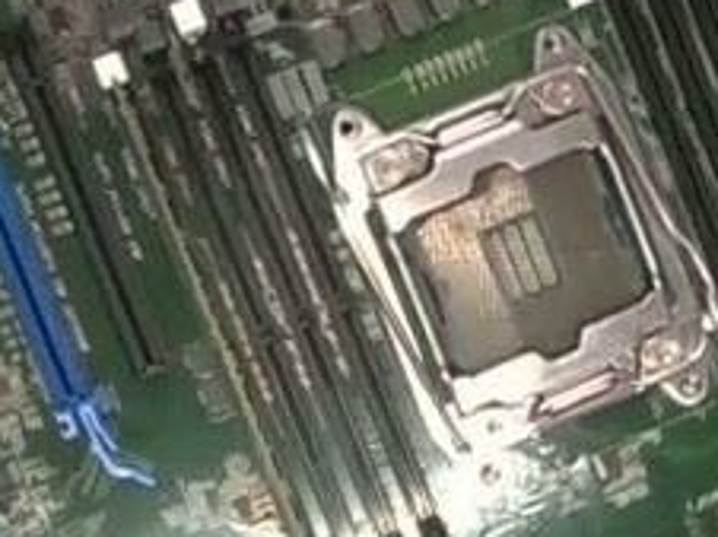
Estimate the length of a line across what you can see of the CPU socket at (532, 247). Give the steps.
Actual size ≈ 7.6 cm
Edges: (392, 315), (658, 188)
Size in pixels = sqrt((658 - 392)^2 + (315 - 188)^2) = 295 px
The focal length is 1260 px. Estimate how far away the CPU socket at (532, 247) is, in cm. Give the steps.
Depth = focal length * actual size / size in pixels = 1260 * 7.6 / 295 = 32.5 cm
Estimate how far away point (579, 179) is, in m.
0.318
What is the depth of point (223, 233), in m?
0.308
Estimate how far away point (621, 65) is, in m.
0.322
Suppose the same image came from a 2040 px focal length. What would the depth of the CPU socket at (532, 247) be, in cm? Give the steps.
Depth = focal length * actual size / size in pixels = 2040 * 7.6 / 295 = 52.6 cm
